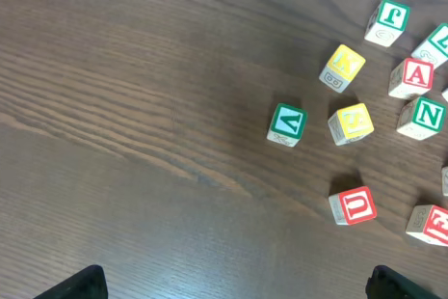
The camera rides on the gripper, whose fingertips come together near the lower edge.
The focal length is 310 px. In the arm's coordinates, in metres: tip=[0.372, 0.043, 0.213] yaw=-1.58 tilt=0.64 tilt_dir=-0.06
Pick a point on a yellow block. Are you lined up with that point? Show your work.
Yellow block: at (346, 62)
Going straight down, the gripper lands at: (224, 248)
Offset right in the picture ≈ 0.119 m
Offset up in the picture ≈ 0.182 m
Picture right, in the arm's axes = (cos(yaw), sin(yaw)) = (cos(-1.58), sin(-1.58)) = (-0.009, -1.000)
Picture up, in the arm's axes = (-sin(yaw), cos(yaw)) = (1.000, -0.009)
Move = offset right * picture right + offset up * picture up = 0.119 * (-0.009, -1.000) + 0.182 * (1.000, -0.009) = (0.181, -0.121) m
Target = tip + move = (0.372, 0.043) + (0.181, -0.121) = (0.553, -0.078) m
Distance to move = sqrt(0.181^2 + (-0.121)^2) = 0.218 m
Lined up (within 0.02 m)? 0.218 >= 0.02, so no
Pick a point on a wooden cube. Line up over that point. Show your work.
Wooden cube: at (434, 222)
Going straight down, the gripper lands at: (224, 248)
Offset right in the picture ≈ 0.195 m
Offset up in the picture ≈ 0.026 m
Picture right, in the arm's axes = (cos(yaw), sin(yaw)) = (cos(-1.58), sin(-1.58)) = (-0.009, -1.000)
Picture up, in the arm's axes = (-sin(yaw), cos(yaw)) = (1.000, -0.009)
Move = offset right * picture right + offset up * picture up = 0.195 * (-0.009, -1.000) + 0.026 * (1.000, -0.009) = (0.024, -0.195) m
Target = tip + move = (0.372, 0.043) + (0.024, -0.195) = (0.396, -0.152) m
Distance to move = sqrt(0.024^2 + (-0.195)^2) = 0.196 m
Lined up before moving (within 0.02 m)? 0.196 >= 0.02, so no
